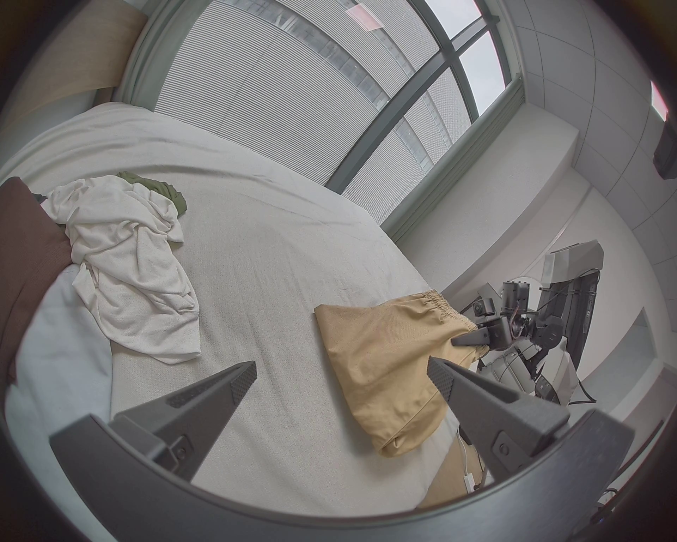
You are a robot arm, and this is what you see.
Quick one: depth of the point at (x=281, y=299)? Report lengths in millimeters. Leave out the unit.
306
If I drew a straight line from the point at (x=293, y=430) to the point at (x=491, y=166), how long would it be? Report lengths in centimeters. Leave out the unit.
250.5
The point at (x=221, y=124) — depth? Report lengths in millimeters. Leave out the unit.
752
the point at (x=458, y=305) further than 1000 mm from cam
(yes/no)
Yes.
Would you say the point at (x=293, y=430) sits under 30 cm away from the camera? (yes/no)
Yes.
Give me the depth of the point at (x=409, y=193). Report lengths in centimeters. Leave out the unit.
169.6
